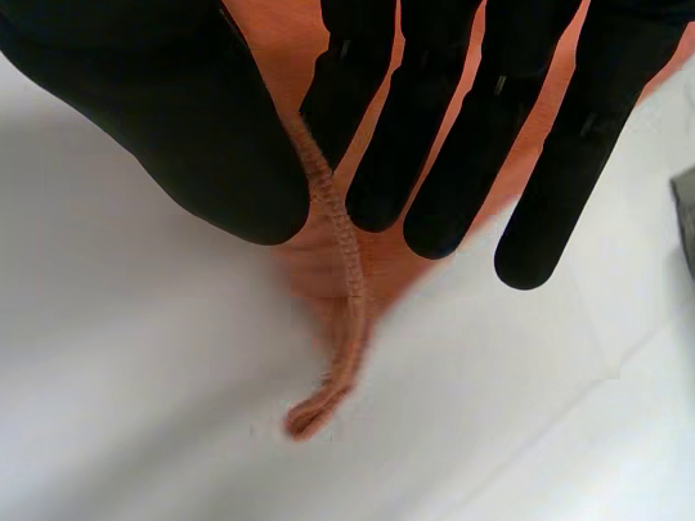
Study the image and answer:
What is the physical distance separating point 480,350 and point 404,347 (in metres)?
0.04

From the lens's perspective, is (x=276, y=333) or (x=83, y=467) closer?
(x=83, y=467)

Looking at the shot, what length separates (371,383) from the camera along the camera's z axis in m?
0.20

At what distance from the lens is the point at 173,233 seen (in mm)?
175

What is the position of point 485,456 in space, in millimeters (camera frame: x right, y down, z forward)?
(63, 89, 226)

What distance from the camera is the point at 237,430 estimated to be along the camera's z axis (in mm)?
179

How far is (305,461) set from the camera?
188 mm

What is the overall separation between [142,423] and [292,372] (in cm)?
5.3

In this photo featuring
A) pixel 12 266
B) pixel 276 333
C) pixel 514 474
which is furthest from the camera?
pixel 514 474

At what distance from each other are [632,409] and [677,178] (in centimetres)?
14.6

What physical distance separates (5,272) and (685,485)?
35.6 cm

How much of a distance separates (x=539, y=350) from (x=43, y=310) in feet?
0.69

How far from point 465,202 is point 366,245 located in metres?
0.08

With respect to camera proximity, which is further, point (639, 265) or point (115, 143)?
point (639, 265)

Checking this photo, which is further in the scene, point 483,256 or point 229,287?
point 483,256

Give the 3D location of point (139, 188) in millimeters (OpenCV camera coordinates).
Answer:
(-69, -24, 173)

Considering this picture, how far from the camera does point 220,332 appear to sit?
17.9 centimetres

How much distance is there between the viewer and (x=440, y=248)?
141 mm

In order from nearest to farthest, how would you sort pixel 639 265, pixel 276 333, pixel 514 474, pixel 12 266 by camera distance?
1. pixel 12 266
2. pixel 276 333
3. pixel 514 474
4. pixel 639 265

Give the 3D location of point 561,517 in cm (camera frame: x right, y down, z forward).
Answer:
(10.6, 12.8, 24.3)

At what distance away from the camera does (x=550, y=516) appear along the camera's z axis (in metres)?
0.24

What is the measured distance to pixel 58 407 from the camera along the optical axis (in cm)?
15.6

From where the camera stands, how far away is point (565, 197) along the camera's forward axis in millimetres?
121
